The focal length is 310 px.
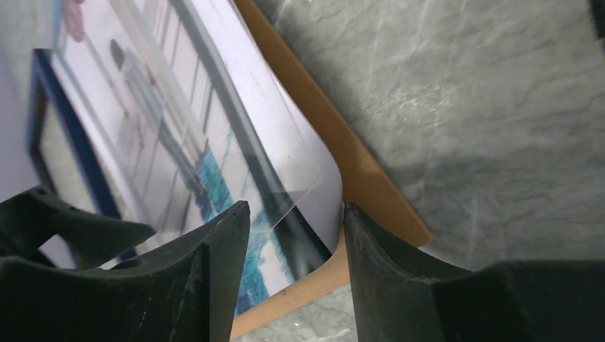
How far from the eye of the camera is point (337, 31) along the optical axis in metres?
0.14

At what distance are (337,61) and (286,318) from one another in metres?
0.17

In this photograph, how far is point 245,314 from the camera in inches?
9.59

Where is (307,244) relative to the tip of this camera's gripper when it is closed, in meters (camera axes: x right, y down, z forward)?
(0.006, 0.021, 0.014)

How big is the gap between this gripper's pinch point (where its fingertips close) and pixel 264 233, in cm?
4.8

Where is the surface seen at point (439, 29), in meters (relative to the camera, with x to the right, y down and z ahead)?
(0.048, -0.051, 0.113)

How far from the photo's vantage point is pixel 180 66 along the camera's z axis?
0.21 m

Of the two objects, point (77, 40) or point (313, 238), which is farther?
point (77, 40)

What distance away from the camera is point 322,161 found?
0.492ft

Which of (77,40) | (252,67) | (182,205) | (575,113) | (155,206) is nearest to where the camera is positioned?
(575,113)

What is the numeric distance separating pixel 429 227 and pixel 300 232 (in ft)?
0.21

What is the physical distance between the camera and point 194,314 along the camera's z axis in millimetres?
78

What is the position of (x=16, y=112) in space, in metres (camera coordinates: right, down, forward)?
(-0.606, -0.118, 0.637)

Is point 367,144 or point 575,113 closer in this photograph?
point 575,113

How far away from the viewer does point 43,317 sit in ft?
0.13

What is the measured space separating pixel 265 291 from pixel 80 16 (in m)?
0.33

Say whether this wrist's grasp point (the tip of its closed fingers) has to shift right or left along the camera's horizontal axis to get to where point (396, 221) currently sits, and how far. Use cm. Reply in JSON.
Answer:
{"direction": "right", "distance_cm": 4.6}

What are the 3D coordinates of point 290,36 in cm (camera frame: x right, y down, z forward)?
(-0.9, -6.7, 15.5)

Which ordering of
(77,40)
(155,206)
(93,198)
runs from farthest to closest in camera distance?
(93,198) > (77,40) > (155,206)

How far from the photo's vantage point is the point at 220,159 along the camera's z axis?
8.29 inches

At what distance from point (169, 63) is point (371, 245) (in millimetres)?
204

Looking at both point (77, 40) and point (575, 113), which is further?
point (77, 40)

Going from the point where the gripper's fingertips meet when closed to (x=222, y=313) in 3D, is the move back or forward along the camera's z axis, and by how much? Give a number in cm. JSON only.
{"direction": "back", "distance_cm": 4.6}

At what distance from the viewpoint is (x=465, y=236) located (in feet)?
0.41

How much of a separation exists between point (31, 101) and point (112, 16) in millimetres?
347

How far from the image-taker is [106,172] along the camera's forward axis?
387 millimetres
